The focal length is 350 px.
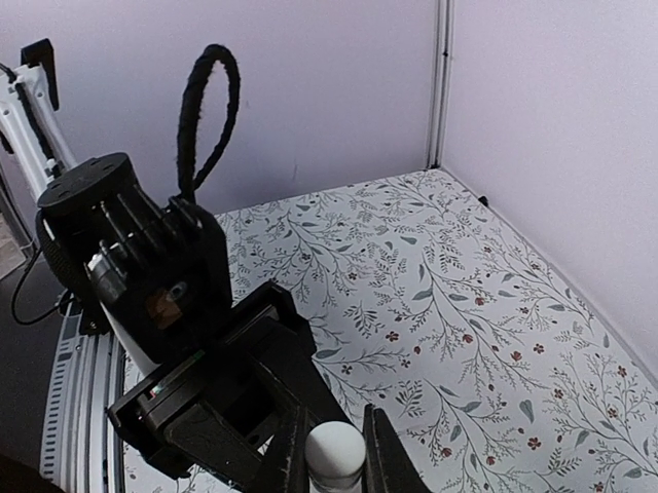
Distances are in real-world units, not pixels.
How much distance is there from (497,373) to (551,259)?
0.945 ft

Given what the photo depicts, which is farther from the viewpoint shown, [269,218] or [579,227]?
[269,218]

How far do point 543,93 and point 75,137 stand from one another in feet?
2.897

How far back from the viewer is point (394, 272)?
55.0 centimetres

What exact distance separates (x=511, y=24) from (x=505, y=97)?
5.67 inches

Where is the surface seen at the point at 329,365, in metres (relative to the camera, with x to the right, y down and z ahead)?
(-0.001, 0.154, 0.429)

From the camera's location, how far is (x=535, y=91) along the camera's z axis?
49.7 centimetres

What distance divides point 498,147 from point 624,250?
0.330 meters

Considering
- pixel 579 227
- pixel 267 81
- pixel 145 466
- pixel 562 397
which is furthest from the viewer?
pixel 267 81

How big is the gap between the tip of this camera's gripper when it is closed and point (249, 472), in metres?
0.041

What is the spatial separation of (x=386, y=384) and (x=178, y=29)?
67.3 cm

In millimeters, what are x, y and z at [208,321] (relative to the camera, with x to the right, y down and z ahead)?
(-40, 25, 108)

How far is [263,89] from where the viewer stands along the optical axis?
25.30 inches

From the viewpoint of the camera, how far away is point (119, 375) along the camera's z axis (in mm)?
413

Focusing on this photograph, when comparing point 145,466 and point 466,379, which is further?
point 466,379

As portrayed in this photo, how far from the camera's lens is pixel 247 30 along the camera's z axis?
560 millimetres

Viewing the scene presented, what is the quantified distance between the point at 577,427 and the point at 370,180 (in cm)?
69.3

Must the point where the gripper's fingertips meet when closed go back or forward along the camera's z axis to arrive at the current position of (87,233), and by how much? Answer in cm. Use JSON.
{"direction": "forward", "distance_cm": 5.1}

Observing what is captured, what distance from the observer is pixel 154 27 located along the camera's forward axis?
497mm

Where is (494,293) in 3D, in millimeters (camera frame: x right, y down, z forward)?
(255, 76, 503)

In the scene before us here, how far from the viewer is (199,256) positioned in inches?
3.27

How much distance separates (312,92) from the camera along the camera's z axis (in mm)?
677

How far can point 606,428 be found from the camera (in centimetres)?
30.5

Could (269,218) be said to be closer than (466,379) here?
No

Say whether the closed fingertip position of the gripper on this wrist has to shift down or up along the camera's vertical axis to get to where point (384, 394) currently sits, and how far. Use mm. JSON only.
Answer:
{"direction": "down", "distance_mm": 128}

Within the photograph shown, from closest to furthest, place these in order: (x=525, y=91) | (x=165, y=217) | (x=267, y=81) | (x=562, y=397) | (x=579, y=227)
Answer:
(x=165, y=217) → (x=562, y=397) → (x=579, y=227) → (x=525, y=91) → (x=267, y=81)

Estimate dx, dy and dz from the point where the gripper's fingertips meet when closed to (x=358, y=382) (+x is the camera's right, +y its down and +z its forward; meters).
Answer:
(0.033, 0.118, 0.315)
